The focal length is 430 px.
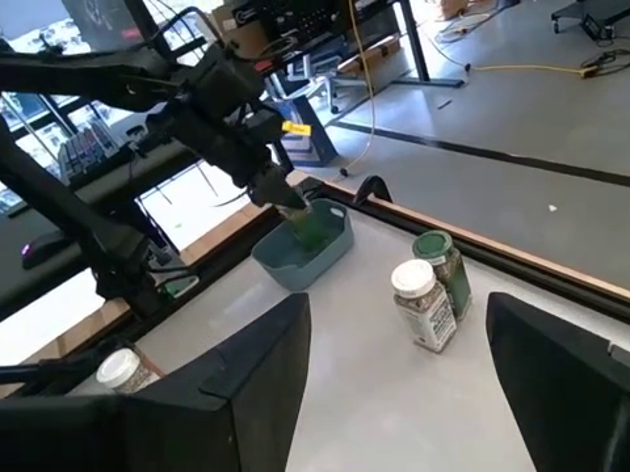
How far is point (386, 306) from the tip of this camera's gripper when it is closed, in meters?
0.468

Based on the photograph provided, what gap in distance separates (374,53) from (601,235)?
2.846 metres

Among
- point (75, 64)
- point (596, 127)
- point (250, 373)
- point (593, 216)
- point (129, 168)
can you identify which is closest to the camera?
point (250, 373)

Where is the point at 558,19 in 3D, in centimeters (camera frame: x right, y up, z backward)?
(214.1, 191.8, -350.9)

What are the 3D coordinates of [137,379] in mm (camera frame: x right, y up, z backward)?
(-205, -167, -519)

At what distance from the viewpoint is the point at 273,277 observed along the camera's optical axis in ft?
2.203

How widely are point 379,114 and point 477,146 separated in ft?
3.672

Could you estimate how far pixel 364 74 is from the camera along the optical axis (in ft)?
12.354

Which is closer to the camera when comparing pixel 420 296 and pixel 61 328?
pixel 420 296

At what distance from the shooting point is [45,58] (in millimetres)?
524

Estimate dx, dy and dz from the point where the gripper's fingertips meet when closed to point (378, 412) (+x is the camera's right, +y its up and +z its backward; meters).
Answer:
(0.046, -0.171, -0.343)

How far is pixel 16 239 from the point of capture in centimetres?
117.9

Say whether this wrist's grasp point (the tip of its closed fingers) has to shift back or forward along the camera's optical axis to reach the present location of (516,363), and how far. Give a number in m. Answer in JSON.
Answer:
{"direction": "back", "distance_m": 0.022}

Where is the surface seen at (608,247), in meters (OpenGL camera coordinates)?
(1.143, -0.044, -1.535)

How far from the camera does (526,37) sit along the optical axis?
351.6 cm

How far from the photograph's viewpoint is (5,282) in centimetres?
98.2

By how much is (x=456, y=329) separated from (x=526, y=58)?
11.317 ft

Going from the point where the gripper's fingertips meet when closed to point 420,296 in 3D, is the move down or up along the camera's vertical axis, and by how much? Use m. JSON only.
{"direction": "down", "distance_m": 0.043}

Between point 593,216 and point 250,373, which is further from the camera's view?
point 593,216

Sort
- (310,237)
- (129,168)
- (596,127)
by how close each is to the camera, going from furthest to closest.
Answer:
(596,127), (129,168), (310,237)

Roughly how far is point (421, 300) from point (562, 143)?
87.07 inches

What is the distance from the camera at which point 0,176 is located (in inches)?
23.25

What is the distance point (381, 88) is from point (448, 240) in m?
3.696

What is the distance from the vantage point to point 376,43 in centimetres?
381.0

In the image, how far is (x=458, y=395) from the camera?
0.427 meters

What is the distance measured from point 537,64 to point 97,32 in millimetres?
3046

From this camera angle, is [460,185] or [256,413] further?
[460,185]
